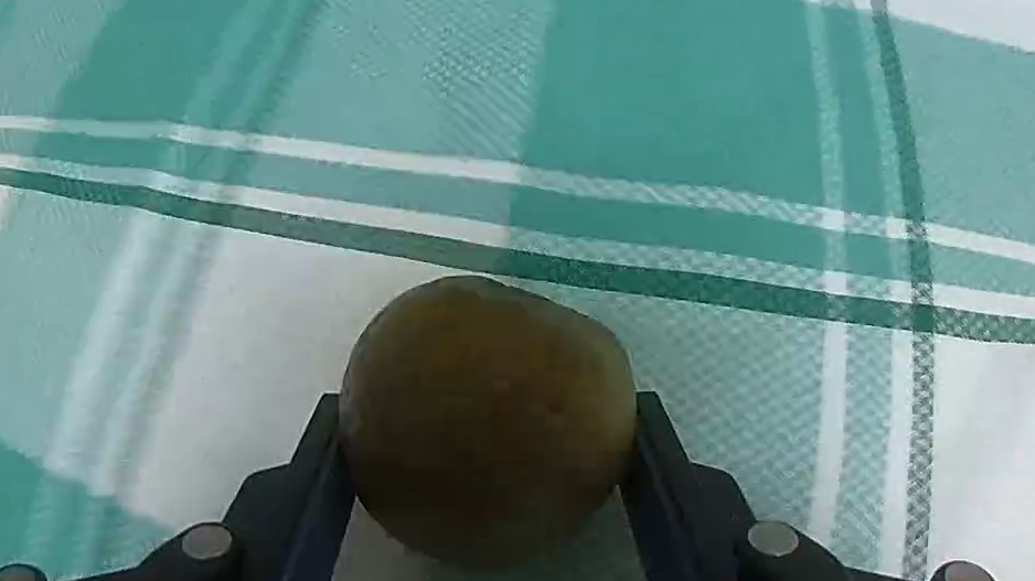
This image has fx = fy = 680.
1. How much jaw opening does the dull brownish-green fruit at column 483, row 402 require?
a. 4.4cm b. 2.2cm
a. 4.4cm
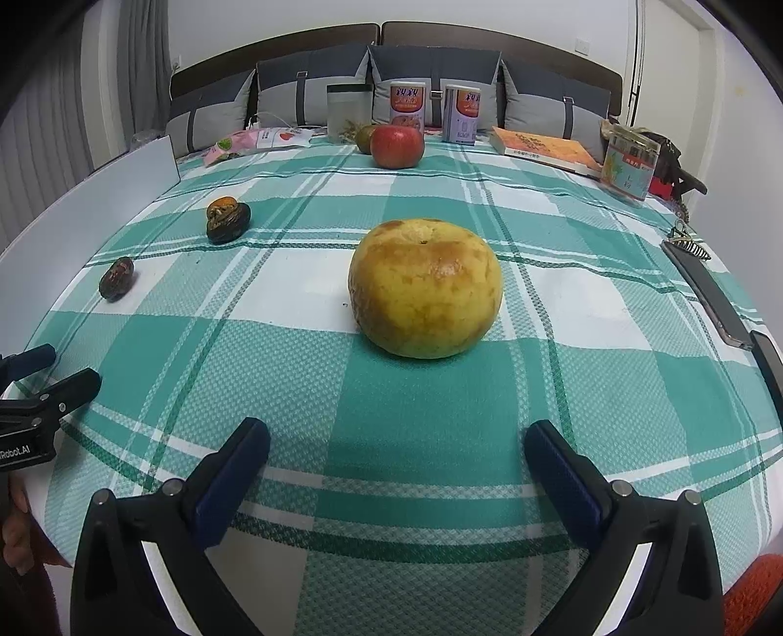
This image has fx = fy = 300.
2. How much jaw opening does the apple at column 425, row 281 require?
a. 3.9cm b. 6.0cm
b. 6.0cm
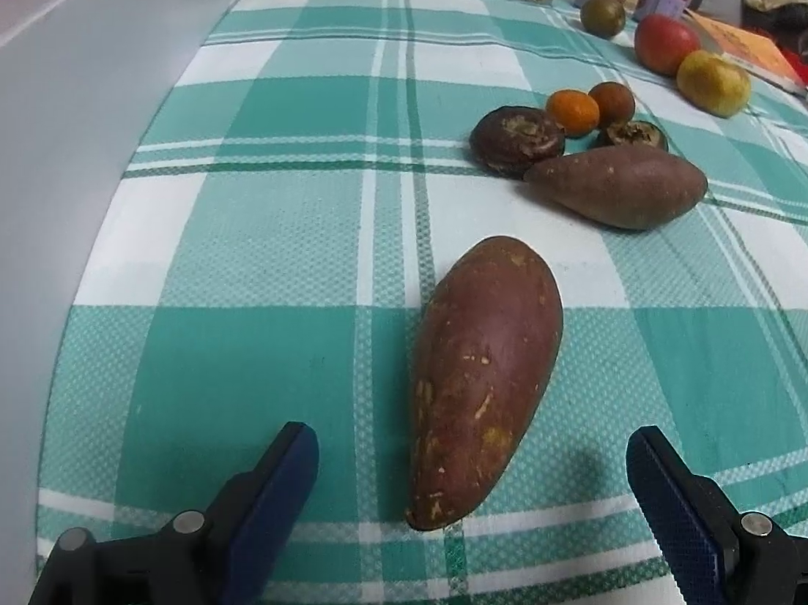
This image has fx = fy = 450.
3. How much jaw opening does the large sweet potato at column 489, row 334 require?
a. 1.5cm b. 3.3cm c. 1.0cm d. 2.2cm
b. 3.3cm
